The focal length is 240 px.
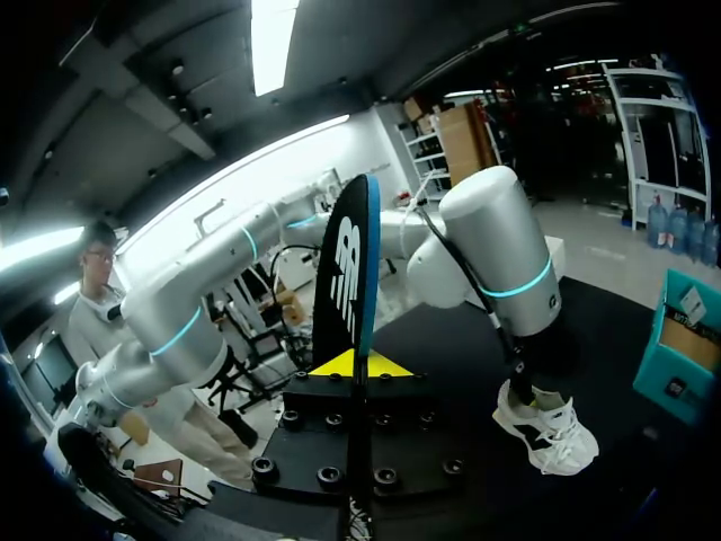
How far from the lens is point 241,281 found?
187.2cm

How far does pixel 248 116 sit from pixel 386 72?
2.975m

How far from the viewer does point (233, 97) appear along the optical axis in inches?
106.03

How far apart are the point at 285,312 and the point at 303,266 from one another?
128.8 cm

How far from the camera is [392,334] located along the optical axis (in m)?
0.817

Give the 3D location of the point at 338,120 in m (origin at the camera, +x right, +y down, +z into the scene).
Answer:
(-0.502, -3.061, 4.337)

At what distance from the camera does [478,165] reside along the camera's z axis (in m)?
2.960

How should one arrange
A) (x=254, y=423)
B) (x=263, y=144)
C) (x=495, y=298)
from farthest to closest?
(x=263, y=144) → (x=254, y=423) → (x=495, y=298)

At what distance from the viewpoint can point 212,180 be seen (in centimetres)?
387.3

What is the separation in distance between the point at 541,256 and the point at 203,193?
5.321 metres

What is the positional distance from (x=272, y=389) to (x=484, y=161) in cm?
388.7

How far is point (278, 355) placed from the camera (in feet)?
5.785

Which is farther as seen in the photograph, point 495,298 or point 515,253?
point 495,298

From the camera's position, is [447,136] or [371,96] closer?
[447,136]

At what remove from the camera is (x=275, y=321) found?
2.289 metres

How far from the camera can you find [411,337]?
75.8 centimetres

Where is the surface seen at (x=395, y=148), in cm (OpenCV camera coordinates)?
(74.7, -261.9, 483.5)
